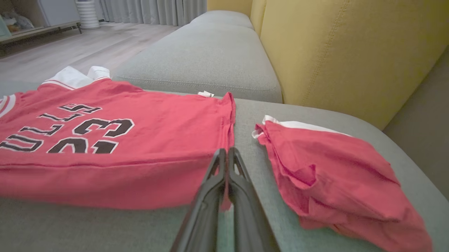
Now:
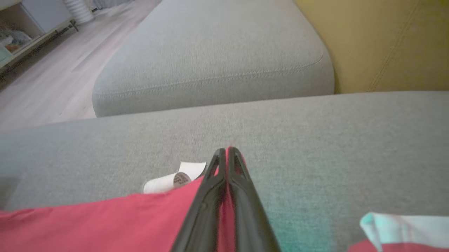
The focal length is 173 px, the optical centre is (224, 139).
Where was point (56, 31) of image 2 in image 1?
[59, 28]
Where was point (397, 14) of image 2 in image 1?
[311, 68]
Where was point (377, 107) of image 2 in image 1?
[290, 107]
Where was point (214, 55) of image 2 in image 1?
[210, 71]
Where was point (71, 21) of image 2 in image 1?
[77, 24]
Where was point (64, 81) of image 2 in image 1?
[59, 71]
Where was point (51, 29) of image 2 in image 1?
[56, 25]
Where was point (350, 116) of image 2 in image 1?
[276, 107]
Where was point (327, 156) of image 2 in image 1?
[258, 114]
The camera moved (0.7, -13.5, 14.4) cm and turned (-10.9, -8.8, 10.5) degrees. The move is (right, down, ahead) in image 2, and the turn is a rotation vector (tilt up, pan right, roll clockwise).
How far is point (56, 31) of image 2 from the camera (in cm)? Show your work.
Match in image 1: (59, 28)
Lens distortion: too large to triangulate
Depth ≈ 214.3 cm
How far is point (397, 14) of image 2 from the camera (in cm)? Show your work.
Match in image 1: (311, 68)
Lens distortion: too large to triangulate
Depth ≈ 21.7 cm
